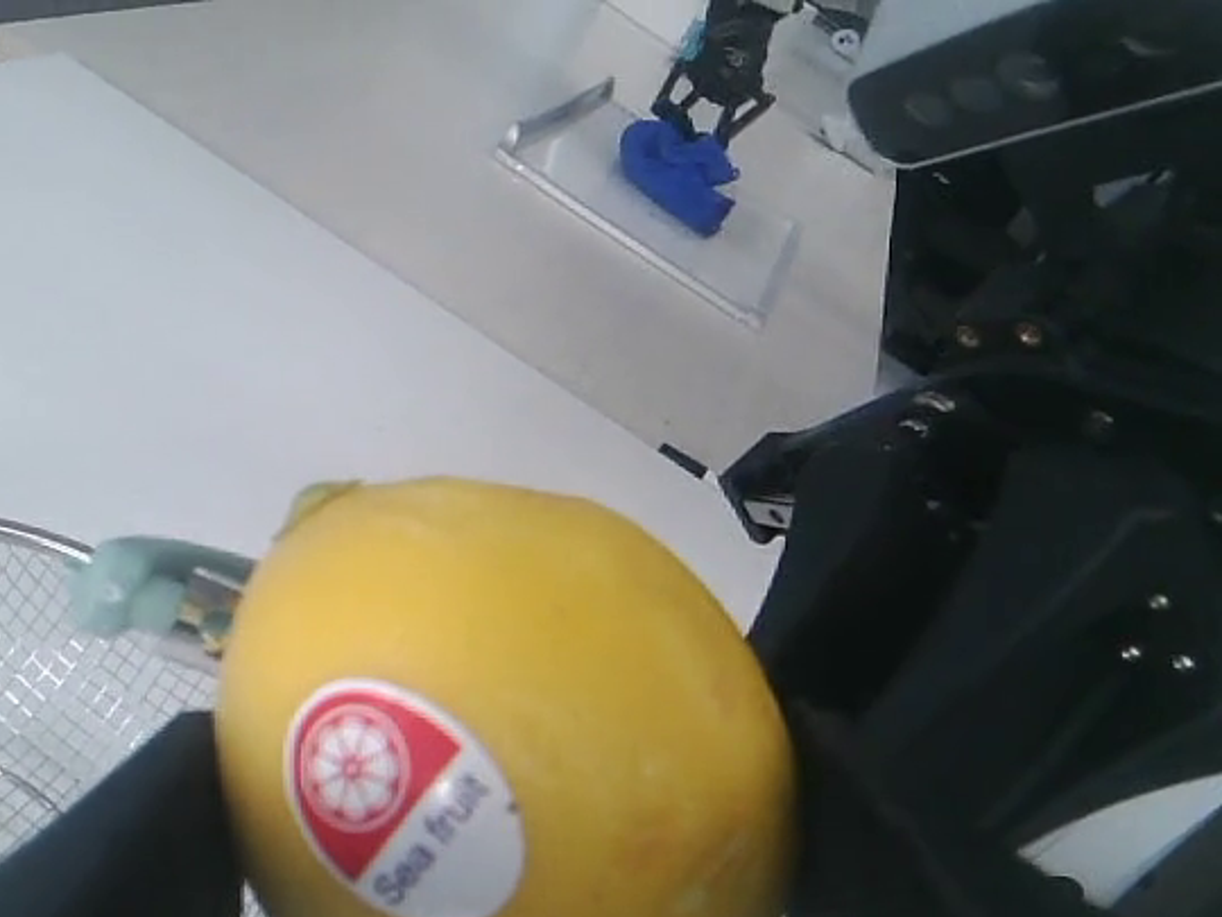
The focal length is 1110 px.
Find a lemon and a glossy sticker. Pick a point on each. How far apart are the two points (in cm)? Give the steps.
Lemon: at (544, 680), depth ≈ 9.4 cm
Glossy sticker: at (399, 793), depth ≈ 9.3 cm
Difference across the image ≈ 1.5 cm
Depth difference = 9.4 − 9.3 = 0.1 cm
Total distance = √(difference across the image² + depth difference²) = √(1.5² + 0.1²) = 1.5 cm
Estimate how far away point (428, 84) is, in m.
1.112
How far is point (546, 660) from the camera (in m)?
0.095
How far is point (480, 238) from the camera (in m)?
0.890
